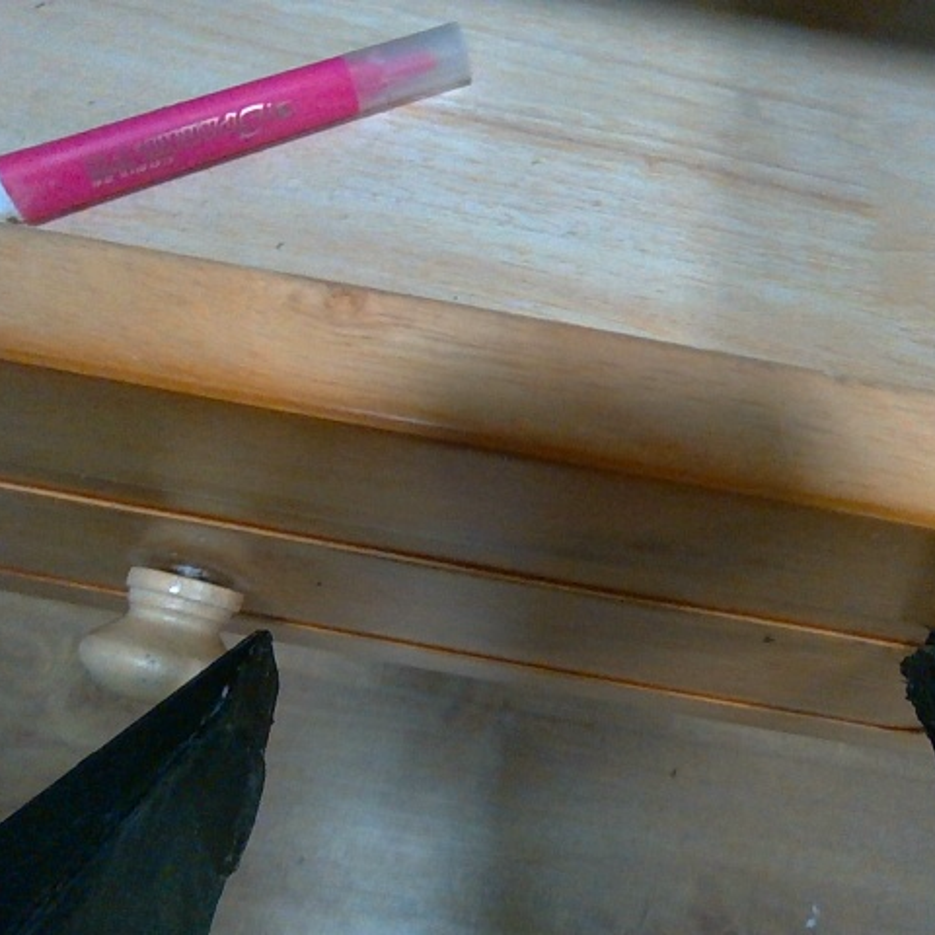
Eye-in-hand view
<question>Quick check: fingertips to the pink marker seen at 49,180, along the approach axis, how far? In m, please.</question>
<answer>about 0.106 m</answer>
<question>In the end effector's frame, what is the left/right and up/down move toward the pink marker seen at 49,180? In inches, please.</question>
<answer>4.5 in to the left, 1.6 in up</answer>
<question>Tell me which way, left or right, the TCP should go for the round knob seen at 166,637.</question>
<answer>left</answer>
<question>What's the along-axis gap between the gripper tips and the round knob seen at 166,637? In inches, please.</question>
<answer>about 0.3 in</answer>
